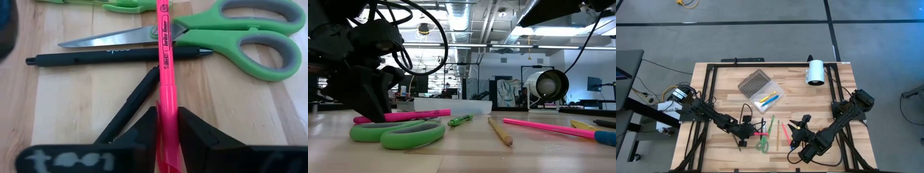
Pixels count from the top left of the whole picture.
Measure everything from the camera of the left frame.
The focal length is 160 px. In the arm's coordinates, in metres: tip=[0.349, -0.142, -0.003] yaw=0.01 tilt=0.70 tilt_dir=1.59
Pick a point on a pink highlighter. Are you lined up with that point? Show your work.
Pink highlighter: at (163, 62)
Going straight down, the gripper lands at: (169, 115)
Error right in the image: about -0.004 m
Error up in the image: about 0.032 m
Image right, in the arm's axes = (cos(yaw), sin(yaw)) = (cos(0.01), sin(0.01)) = (1.000, 0.010)
Image up, in the arm's axes = (-sin(yaw), cos(yaw)) = (-0.010, 1.000)
Move = error right * image right + error up * image up = -0.004 * (1.000, 0.010) + 0.032 * (-0.010, 1.000) = (-0.004, 0.032) m
New position = tip + move = (0.349, -0.142) + (-0.004, 0.032) = (0.345, -0.110) m
Length of the move = sqrt((-0.004)^2 + 0.032^2) = 0.032 m
Lined up (within 0.02 m)? 0.032 >= 0.02, so no
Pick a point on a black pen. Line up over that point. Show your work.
Black pen: at (144, 54)
Going straight down, the gripper lands at: (169, 115)
Error right in the image: about -0.018 m
Error up in the image: about 0.045 m
Image right, in the arm's axes = (cos(yaw), sin(yaw)) = (cos(0.01), sin(0.01)) = (1.000, 0.010)
Image up, in the arm's axes = (-sin(yaw), cos(yaw)) = (-0.010, 1.000)
Move = error right * image right + error up * image up = -0.018 * (1.000, 0.010) + 0.045 * (-0.010, 1.000) = (-0.018, 0.045) m
New position = tip + move = (0.349, -0.142) + (-0.018, 0.045) = (0.331, -0.097) m
Length of the move = sqrt((-0.018)^2 + 0.045^2) = 0.048 m
Lined up before moving (within 0.02 m)? 0.048 >= 0.02, so no
